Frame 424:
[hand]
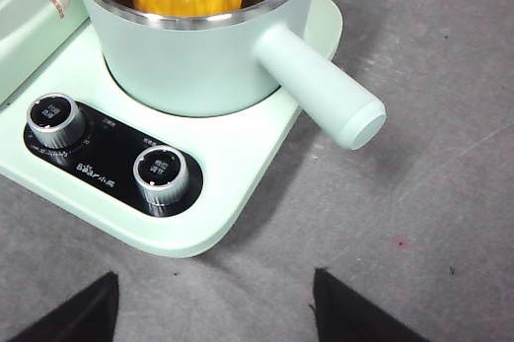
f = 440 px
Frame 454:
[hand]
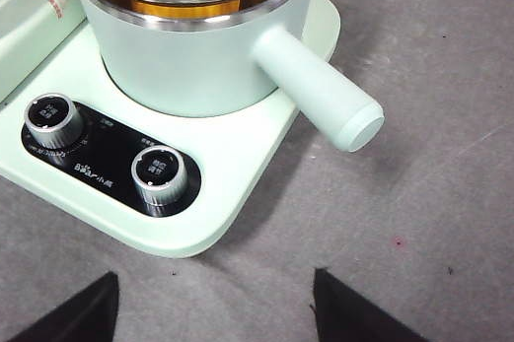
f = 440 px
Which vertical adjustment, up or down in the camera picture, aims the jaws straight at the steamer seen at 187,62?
up

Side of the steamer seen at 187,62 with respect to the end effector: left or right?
left

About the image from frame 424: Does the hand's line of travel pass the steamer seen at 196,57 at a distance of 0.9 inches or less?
no

